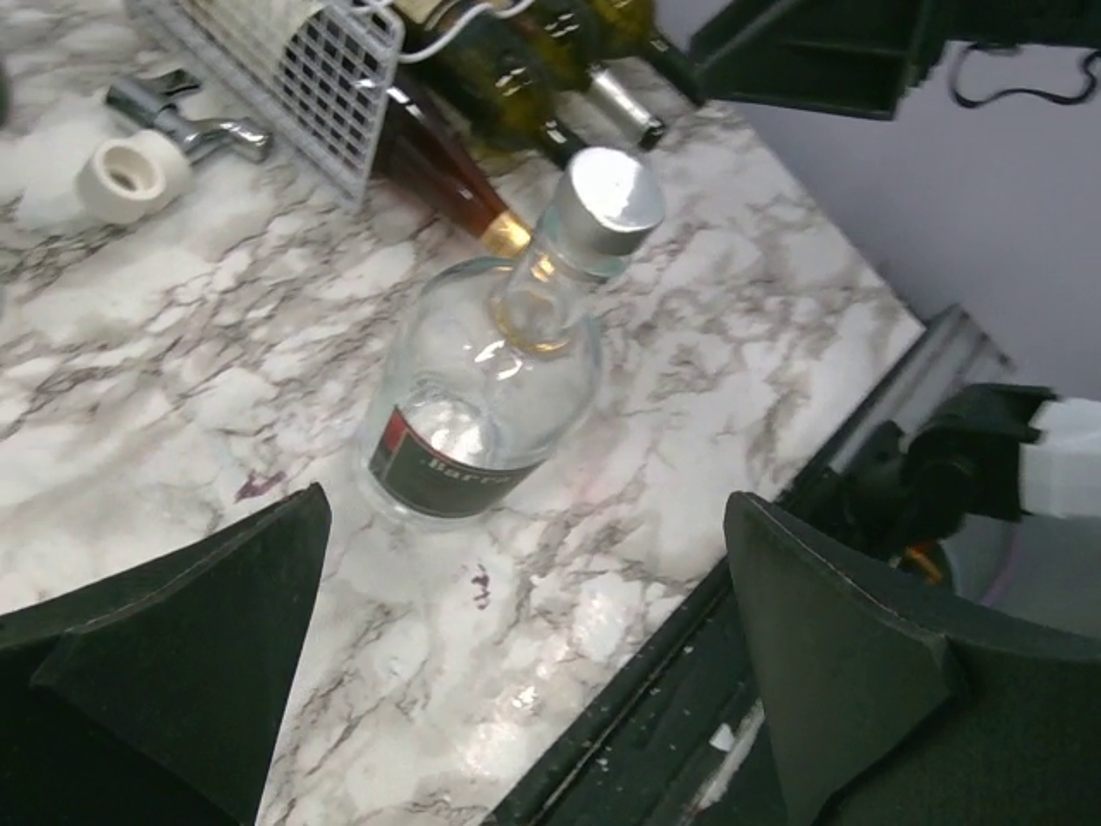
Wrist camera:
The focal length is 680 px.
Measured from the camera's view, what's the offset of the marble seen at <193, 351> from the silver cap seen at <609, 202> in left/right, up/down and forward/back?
left 21.8cm, down 2.6cm, forward 17.4cm
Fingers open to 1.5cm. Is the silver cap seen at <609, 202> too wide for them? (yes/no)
yes
